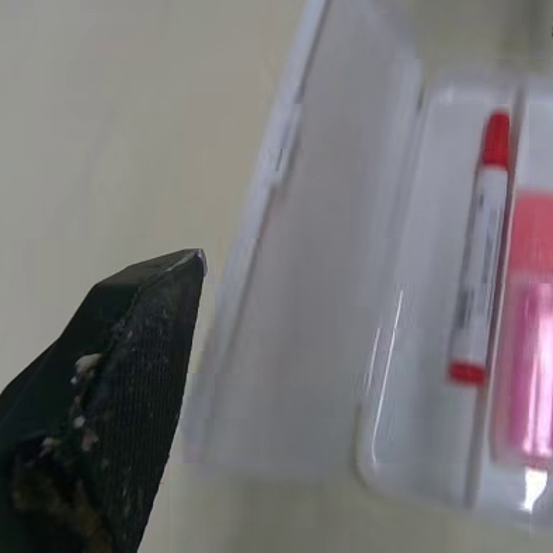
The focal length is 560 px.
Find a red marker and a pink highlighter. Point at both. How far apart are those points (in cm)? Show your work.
Red marker: pixel (469, 343), depth: about 22.2 cm
Pink highlighter: pixel (535, 338), depth: about 21.6 cm
Offset in the image plane: about 2.5 cm
Depth offset = 22.2 - 21.6 = 0.6 cm
Straight-line distance = sqrt(offset in the image plane^2 + depth offset^2) = sqrt(2.5^2 + 0.6^2) = 2.6 cm
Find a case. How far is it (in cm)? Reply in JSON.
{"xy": [369, 371], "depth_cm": 23.5}
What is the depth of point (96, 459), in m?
0.061
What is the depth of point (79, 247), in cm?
28.6
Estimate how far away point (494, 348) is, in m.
0.222
